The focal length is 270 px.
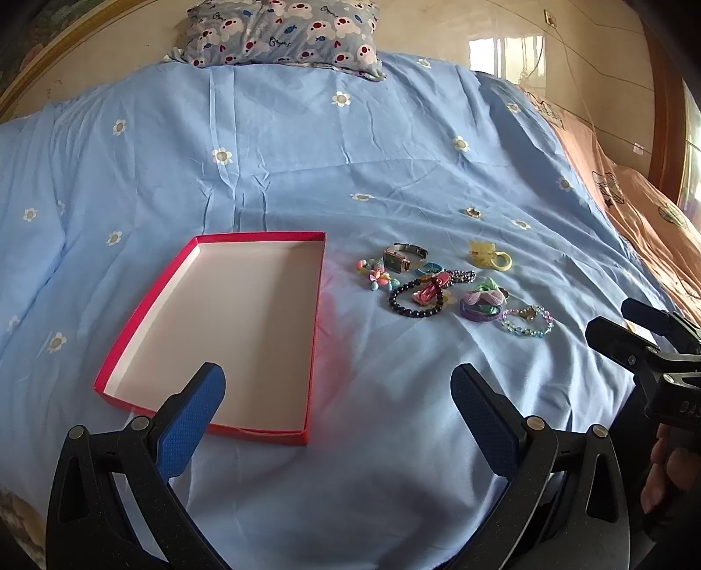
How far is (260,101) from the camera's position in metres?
0.515

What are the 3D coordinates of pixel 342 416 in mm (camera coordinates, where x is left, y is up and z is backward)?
(-4, -97, -190)

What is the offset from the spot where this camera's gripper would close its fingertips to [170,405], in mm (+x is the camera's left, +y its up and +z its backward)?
(55, -4, 59)

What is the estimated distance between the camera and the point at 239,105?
1.648ft

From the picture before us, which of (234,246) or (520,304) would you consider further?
(234,246)

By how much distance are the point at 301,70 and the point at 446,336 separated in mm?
683

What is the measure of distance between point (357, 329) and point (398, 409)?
95 mm

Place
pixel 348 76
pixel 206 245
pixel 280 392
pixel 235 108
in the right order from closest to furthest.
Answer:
pixel 280 392
pixel 206 245
pixel 235 108
pixel 348 76

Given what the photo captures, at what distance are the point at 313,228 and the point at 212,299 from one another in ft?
0.663

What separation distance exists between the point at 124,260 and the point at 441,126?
80.0 centimetres

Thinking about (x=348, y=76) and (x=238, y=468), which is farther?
(x=348, y=76)

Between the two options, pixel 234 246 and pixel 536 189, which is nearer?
pixel 234 246

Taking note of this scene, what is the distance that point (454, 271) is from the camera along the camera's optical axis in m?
0.340

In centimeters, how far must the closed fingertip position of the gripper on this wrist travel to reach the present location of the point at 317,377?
10.2

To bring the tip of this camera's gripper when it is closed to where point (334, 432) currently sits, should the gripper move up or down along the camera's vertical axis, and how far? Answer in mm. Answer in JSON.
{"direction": "down", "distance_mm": 71}

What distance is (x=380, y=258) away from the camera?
371 mm

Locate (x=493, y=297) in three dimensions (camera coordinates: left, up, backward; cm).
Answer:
(-16.3, -0.9, -25.0)

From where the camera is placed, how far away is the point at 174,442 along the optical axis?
6.1 cm

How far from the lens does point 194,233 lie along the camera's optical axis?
0.483 metres

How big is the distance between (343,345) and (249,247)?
0.761ft

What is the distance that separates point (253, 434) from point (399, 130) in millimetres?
679

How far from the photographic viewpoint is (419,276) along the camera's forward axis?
335mm

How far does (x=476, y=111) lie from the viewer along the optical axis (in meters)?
0.591

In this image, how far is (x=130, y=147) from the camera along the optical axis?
448 mm

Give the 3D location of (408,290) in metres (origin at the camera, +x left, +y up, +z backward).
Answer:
(-0.085, -0.002, -0.316)

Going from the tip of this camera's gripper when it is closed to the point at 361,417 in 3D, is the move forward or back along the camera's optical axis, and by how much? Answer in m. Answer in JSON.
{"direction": "forward", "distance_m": 0.056}

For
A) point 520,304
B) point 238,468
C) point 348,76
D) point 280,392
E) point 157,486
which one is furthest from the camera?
point 348,76
